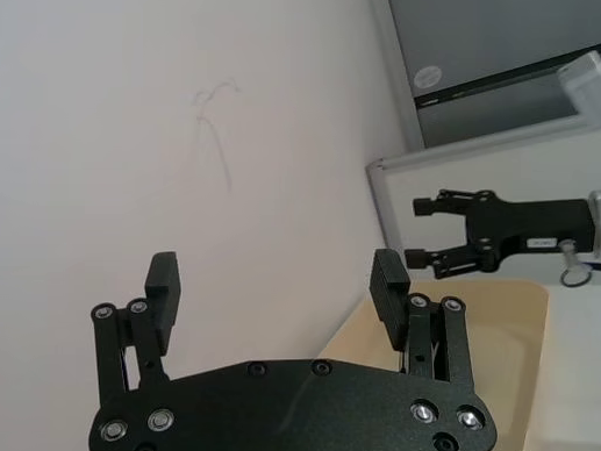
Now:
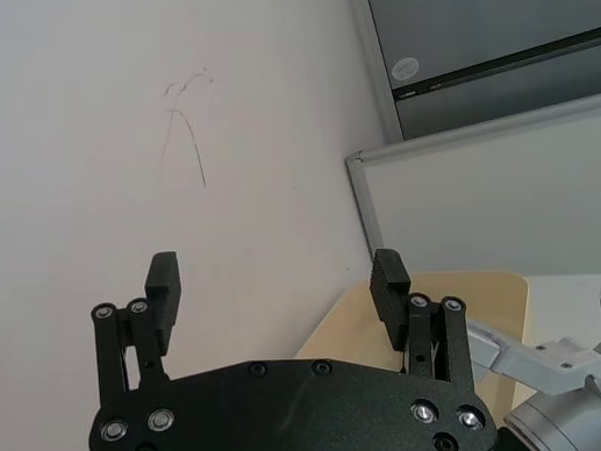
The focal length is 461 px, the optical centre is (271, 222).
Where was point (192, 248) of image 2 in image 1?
[215, 252]
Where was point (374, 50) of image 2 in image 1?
[397, 58]
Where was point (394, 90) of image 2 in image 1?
[416, 98]
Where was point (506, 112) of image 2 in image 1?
[530, 120]
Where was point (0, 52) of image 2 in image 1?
[40, 64]
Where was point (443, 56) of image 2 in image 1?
[466, 64]
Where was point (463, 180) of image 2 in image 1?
[484, 189]
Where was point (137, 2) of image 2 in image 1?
[167, 15]
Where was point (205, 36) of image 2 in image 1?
[231, 46]
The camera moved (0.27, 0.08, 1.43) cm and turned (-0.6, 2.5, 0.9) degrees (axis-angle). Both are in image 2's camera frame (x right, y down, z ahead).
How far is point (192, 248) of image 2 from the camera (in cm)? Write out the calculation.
Same point in image 1: (215, 252)
Lens distortion: small
Without the rotation = (215, 252) rotated by (0.6, -2.5, -0.9) degrees = (195, 248)
Parallax in x = 195 - 192 = 3 px, too small to triangulate
Depth ≈ 57.9 cm
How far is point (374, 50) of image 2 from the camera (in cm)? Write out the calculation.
Same point in image 1: (397, 58)
Lens distortion: small
Without the rotation = (397, 58) rotated by (0.6, -2.5, -0.9) degrees = (373, 53)
Parallax in y = 53 - 50 = 3 px, too small to triangulate
Depth ≈ 108.2 cm
